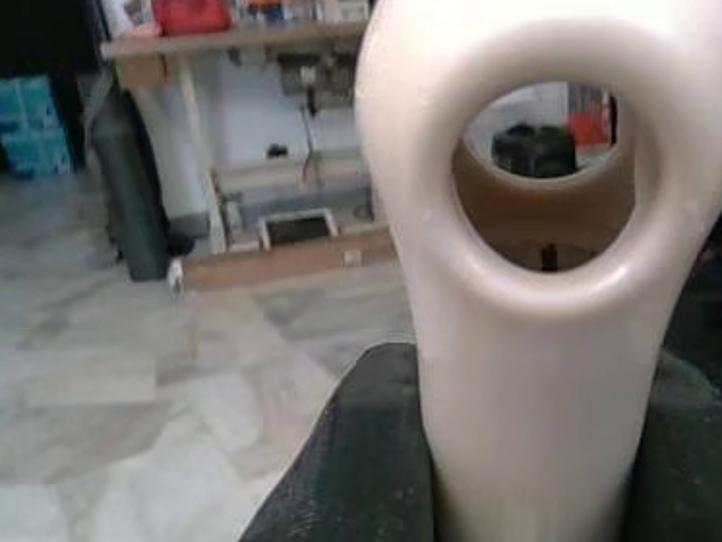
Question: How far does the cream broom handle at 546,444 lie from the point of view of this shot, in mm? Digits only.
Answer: 64

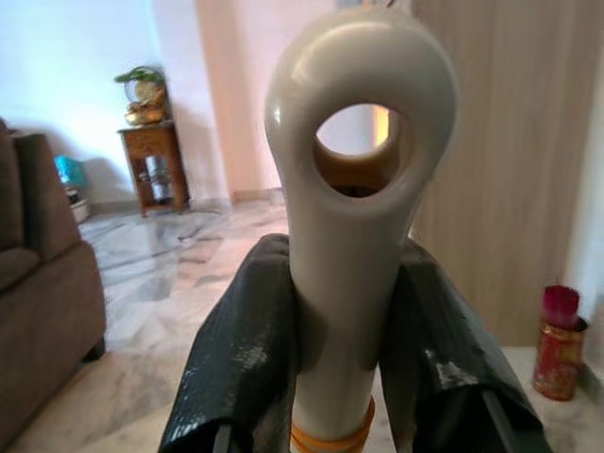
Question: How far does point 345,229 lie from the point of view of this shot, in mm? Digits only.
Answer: 62

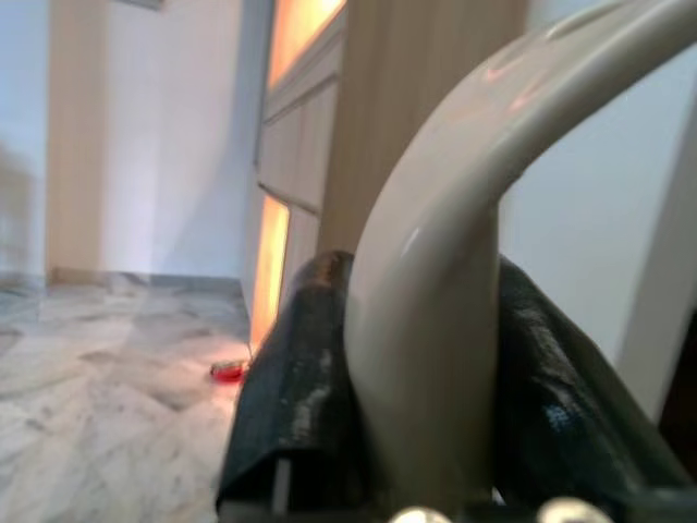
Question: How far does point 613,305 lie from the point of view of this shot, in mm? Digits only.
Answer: 823

